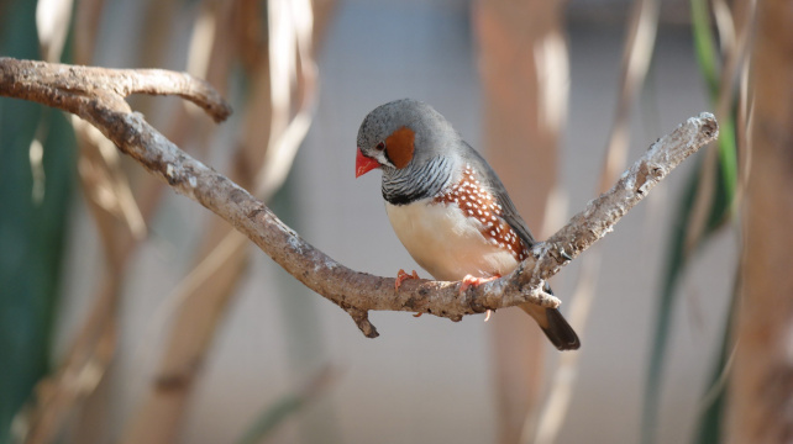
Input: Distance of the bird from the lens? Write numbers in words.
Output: Forty-one centimetres
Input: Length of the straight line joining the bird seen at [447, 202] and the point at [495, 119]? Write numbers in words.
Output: Seven centimetres
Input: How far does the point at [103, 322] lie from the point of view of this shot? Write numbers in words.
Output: Fifty-three centimetres
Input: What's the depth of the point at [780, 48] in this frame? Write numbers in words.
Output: Forty-two centimetres
